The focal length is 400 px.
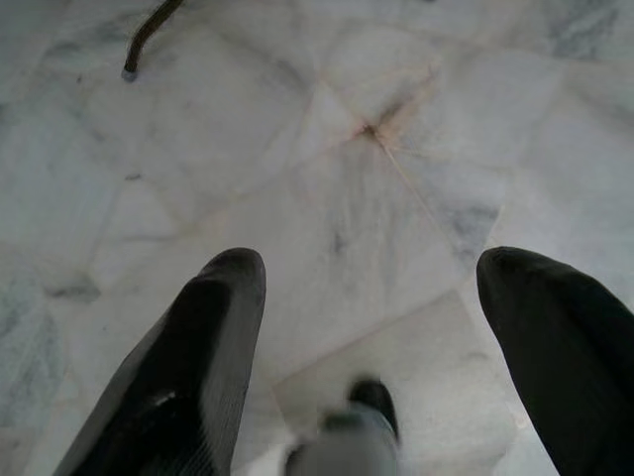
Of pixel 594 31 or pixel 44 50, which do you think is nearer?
pixel 594 31

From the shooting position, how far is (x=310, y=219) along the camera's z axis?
0.676 metres

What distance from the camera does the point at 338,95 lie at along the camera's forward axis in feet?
2.381

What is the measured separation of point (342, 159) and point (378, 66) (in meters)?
0.191

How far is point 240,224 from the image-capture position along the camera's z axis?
69.7 centimetres

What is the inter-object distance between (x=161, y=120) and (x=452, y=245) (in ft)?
2.031

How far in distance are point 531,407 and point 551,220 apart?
62.4 centimetres

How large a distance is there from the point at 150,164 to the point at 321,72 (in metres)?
0.385

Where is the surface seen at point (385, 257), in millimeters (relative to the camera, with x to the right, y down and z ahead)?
(108, 39, 643)

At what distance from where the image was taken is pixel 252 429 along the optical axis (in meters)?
0.621

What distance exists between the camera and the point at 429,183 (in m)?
0.658

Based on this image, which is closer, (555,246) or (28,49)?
(555,246)

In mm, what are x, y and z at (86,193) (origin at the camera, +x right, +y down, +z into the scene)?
(-476, -80, 810)

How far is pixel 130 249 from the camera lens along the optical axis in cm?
75.5

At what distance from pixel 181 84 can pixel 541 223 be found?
0.728 m

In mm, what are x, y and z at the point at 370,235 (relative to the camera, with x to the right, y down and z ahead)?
(85, 4, 654)

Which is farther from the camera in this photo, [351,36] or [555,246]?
[351,36]

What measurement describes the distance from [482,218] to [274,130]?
0.395 metres

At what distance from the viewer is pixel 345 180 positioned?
0.681 meters

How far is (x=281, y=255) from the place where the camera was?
67.0cm

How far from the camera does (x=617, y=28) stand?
676mm
